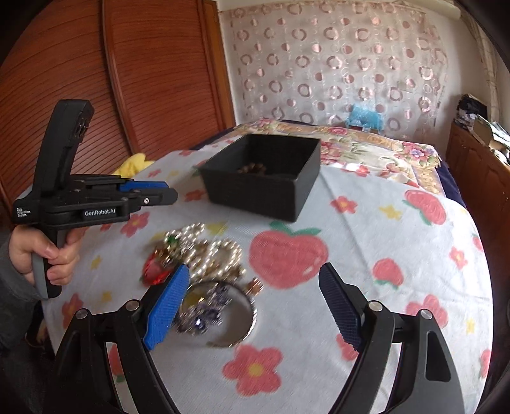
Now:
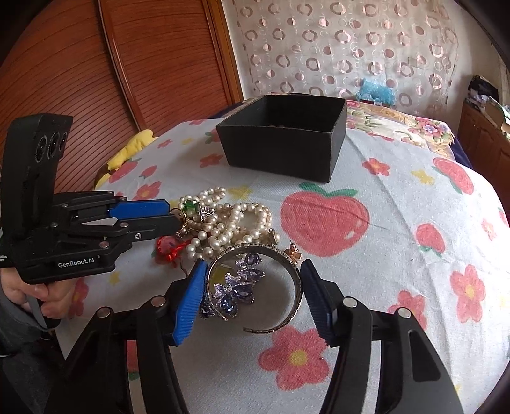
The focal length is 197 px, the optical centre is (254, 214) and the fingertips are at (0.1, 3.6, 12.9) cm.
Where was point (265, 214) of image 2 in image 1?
[235, 251]
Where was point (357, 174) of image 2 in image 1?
[323, 213]
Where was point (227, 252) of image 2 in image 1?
[201, 281]
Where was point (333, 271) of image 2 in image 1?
[289, 301]
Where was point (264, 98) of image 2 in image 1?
[246, 137]
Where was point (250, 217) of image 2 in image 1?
[223, 253]
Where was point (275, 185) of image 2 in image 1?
[248, 223]
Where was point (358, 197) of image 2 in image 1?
[320, 236]
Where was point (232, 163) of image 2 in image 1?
[213, 200]
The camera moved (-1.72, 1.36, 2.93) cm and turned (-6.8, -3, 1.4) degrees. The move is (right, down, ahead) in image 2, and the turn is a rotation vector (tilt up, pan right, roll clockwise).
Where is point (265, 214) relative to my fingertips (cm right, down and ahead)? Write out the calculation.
Same point in image 1: (235, 251)
Lens distortion: small
With the camera's turn undone = (235, 251) rotated by (6.8, 3, -1.4) degrees = (246, 227)
Parallax in x = 246 - 265 = -19 px
Pixels from centre = 246 - 254 = -8 px
Depth = (focal length * move right - pixels from centre * move ahead) / parallax = (197 * (-1.72) - (-8) * 2.93) / (-19) = (-338.84 - (-23.44)) / (-19) = -315.4 / (-19) = 16.6 cm
Right of the camera = (x - centre x) * depth / focal length = (265 - 254) * 16.6 / 197 = 0.9 cm
Down from the camera = (y - centre y) * depth / focal length = (214 - 214) * 16.6 / 197 = 0.0 cm
Offset = (right, down, depth) - fingertips = (0.9, 0.0, 16.6) - (0.1, 3.6, 12.9) = (0.8, -3.6, 3.7) cm
Between the fingers? no
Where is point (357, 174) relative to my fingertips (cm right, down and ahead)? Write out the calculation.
Same point in image 1: (323, 213)
Lens distortion: too large to triangulate
Depth ≈ 18.7 cm
Right of the camera ≈ 11.1 cm
Down from the camera ≈ -4.3 cm
Offset = (right, down, depth) - fingertips = (11.1, -4.3, 18.7) - (0.1, 3.6, 12.9) = (11.0, -7.9, 5.8) cm
Between the fingers? no
